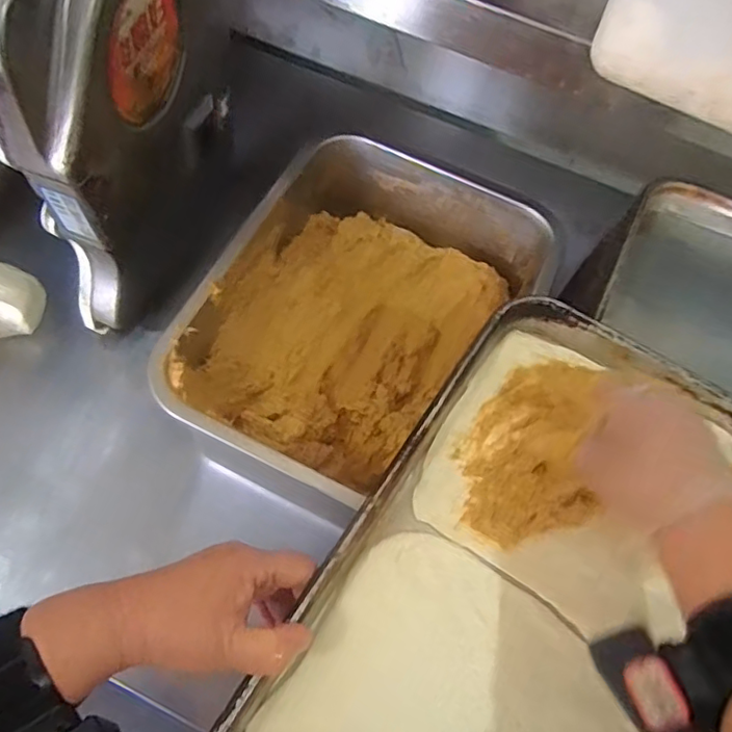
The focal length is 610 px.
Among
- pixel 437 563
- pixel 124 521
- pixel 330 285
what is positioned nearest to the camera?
pixel 437 563

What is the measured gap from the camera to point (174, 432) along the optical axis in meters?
0.575

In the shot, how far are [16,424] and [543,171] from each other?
2.496ft

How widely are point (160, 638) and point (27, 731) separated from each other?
0.264 ft

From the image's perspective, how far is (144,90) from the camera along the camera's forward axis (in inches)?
18.23

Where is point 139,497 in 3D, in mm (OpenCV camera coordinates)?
(-216, 126, 549)

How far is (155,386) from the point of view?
459 mm

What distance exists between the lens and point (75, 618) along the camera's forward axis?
29.4cm

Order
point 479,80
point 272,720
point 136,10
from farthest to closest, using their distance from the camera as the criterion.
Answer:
1. point 479,80
2. point 136,10
3. point 272,720

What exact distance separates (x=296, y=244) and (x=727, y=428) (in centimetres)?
39.7

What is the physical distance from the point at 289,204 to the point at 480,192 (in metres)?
0.186

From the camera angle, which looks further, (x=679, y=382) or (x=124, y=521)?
(x=124, y=521)

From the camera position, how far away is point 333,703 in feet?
1.079

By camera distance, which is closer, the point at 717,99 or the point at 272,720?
the point at 272,720

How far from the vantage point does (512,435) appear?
43.0cm

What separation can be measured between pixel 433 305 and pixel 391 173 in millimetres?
137

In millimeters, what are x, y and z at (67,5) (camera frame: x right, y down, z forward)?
(-184, -218, 377)

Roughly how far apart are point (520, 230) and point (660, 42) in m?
0.213

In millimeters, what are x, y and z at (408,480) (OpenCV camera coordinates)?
(27, 79, 411)

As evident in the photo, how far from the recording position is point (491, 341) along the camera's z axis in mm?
459

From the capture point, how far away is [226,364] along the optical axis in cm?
55.2

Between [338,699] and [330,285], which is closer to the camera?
[338,699]

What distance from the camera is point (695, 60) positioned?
0.429m
